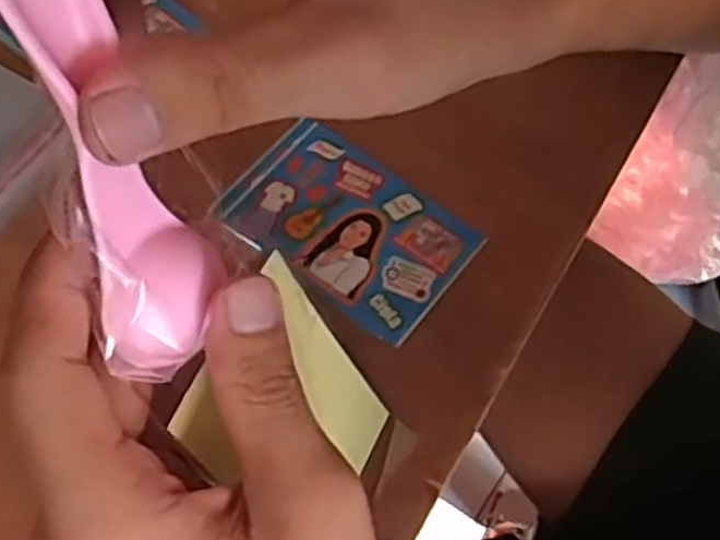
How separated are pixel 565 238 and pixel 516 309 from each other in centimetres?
4.0

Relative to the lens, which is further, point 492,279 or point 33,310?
point 492,279

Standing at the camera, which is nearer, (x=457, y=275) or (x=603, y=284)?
(x=457, y=275)

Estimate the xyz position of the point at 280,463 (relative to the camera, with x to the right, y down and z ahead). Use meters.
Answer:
(-0.018, 0.046, 0.202)

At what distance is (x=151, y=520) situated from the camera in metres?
0.19

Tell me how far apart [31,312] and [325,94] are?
0.268 feet

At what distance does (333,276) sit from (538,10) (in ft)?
0.52

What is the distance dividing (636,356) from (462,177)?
0.18m

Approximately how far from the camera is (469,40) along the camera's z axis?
0.674ft

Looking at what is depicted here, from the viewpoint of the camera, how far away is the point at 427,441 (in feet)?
1.02

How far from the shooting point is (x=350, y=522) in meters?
0.20

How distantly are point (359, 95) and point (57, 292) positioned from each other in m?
0.08

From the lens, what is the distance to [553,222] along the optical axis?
13.98 inches

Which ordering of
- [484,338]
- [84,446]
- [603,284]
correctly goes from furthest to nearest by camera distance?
[603,284] → [484,338] → [84,446]

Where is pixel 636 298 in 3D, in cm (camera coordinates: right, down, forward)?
(16.4, 1.7, 48.3)

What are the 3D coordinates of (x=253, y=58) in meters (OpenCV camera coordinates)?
(-0.021, -0.043, 0.178)

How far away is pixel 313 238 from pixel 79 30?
0.602 feet

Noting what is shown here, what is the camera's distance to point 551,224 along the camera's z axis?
1.164 ft

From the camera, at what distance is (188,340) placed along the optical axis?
21.4 cm

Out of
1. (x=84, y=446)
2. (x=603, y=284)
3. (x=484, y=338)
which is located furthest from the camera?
(x=603, y=284)

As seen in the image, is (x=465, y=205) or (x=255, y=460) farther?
(x=465, y=205)

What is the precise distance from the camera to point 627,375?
0.47 m

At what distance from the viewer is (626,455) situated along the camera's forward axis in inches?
18.42
